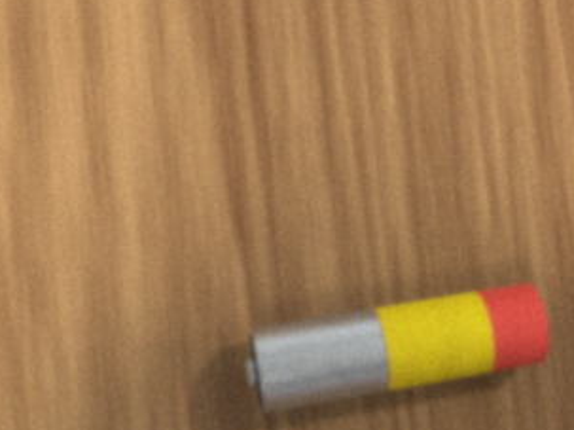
Find the depth of the battery at 396,347.
[A] 134 mm [B] 188 mm [C] 370 mm [D] 264 mm
B

So how far away from us is the spot at pixel 338,122 in this picture?
[A] 206 mm [B] 335 mm
A

What depth would a depth sensor at the camera report for the spot at pixel 321,88?
[A] 206 mm [B] 136 mm
A

The spot at pixel 548,241 from the battery at 396,347, distance?
[A] 21 mm [B] 39 mm
B

What is the depth value of the spot at pixel 548,241?
[A] 1836 mm [B] 428 mm [C] 207 mm [D] 887 mm
C

The spot at pixel 33,124 — depth?
[A] 202 mm [B] 323 mm [C] 518 mm
A

Distance of the spot at pixel 63,65 from the lens?
[A] 405 mm [B] 203 mm
B

